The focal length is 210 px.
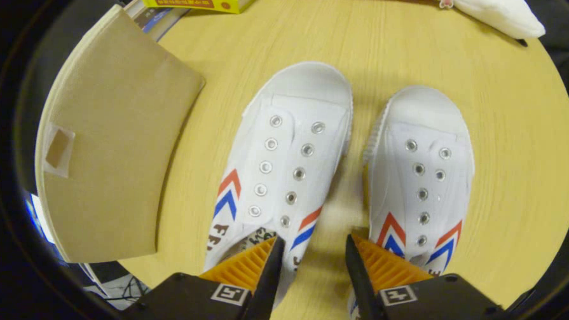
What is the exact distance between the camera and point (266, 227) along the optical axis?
0.144 meters

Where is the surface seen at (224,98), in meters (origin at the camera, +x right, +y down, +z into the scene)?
(-0.069, -0.076, 0.212)

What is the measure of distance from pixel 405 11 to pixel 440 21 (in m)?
0.056

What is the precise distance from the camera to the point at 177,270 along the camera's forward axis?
0.211 metres

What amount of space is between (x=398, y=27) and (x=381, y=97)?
0.429ft

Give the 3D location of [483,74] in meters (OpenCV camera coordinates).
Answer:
(0.236, -0.120, 0.135)

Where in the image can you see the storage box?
(114, 151)

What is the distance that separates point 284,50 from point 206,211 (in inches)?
8.63

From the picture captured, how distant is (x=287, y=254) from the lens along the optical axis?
129 mm

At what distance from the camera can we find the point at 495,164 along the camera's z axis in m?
0.127

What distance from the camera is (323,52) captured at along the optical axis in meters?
0.190

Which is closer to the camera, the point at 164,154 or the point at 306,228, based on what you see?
the point at 306,228

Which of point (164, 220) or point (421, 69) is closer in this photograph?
point (421, 69)

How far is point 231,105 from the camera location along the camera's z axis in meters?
0.208

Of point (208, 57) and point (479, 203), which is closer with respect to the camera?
point (479, 203)

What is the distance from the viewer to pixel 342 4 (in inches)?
7.76

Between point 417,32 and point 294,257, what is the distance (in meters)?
0.307

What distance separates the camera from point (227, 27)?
233mm
